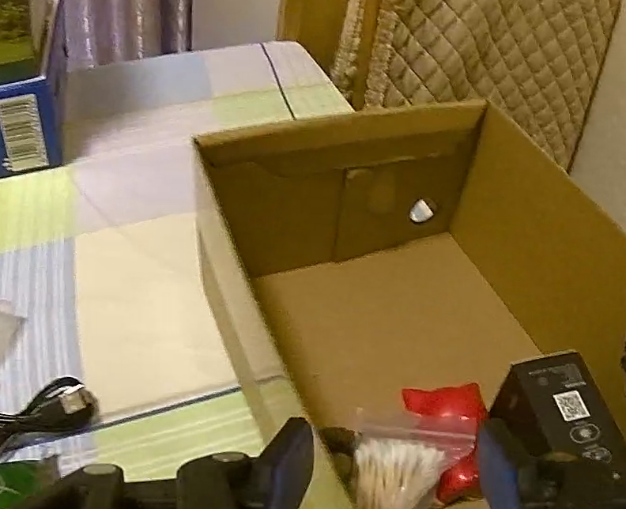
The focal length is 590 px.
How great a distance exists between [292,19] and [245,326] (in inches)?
20.90

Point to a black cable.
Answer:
(28, 416)

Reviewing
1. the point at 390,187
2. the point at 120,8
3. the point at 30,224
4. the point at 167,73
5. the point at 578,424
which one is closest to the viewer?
the point at 578,424

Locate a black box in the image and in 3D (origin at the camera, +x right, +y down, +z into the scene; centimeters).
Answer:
(561, 416), at (12.4, 8.2, 27.1)

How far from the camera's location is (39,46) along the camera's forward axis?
451 millimetres

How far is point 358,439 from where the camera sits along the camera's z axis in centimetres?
29.4

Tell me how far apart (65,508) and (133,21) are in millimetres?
1479

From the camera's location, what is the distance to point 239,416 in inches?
13.87

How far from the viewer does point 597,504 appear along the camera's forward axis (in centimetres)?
7.7

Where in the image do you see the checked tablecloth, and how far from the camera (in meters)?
[20,231], 0.445 meters

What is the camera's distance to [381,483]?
0.281m

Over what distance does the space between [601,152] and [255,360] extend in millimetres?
794

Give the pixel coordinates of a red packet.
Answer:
[454, 409]

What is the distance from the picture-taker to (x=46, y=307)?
0.396m

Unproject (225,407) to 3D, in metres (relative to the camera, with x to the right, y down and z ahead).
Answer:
(-0.056, 0.094, 0.356)

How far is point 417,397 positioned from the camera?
12.83 inches

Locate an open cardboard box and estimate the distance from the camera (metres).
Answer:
(573, 231), 0.343 metres

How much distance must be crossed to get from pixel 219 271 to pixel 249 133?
83 mm

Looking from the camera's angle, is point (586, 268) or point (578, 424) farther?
point (586, 268)

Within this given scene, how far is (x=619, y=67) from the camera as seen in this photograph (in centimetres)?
78.7

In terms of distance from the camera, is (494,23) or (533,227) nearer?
(533,227)

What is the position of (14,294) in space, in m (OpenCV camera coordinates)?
(-0.224, 0.026, 0.400)
